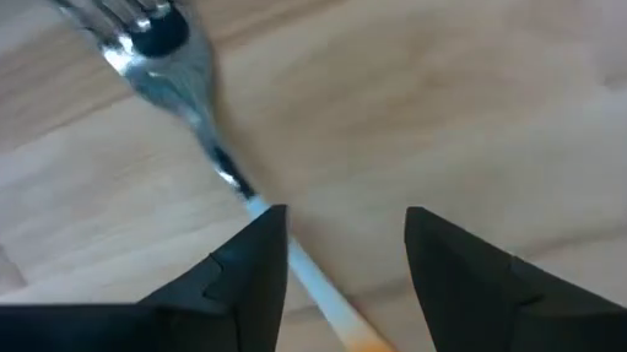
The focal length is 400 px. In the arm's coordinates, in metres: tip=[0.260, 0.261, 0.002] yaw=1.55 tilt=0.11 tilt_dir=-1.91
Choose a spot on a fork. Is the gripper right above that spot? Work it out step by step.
Fork: at (140, 25)
Going straight down, the gripper lands at: (348, 211)
Offset right in the picture ≈ -0.054 m
Offset up in the picture ≈ 0.053 m
Picture right, in the arm's axes = (cos(yaw), sin(yaw)) = (cos(1.55), sin(1.55)) = (0.021, 1.000)
Picture up, in the arm's axes = (-sin(yaw), cos(yaw)) = (-1.000, 0.021)
Move = offset right · picture right + offset up · picture up = -0.054 · (0.021, 1.000) + 0.053 · (-1.000, 0.021) = (-0.054, -0.053) m
Goal = tip + move = (0.260, 0.261) + (-0.054, -0.053) = (0.206, 0.208) m
Length of the move = √((-0.054)² + (-0.053)²) = 0.076 m
Lined up (within 0.02 m)? 0.076 ≥ 0.02, so no
